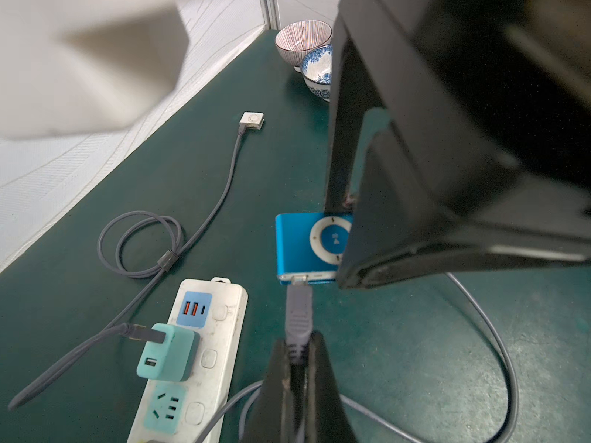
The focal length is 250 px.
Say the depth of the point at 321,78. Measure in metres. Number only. 0.469
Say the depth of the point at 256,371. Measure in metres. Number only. 0.265
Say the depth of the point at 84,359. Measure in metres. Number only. 0.293
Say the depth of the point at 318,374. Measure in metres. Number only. 0.076
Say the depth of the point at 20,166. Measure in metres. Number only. 0.356
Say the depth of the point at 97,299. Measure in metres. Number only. 0.328
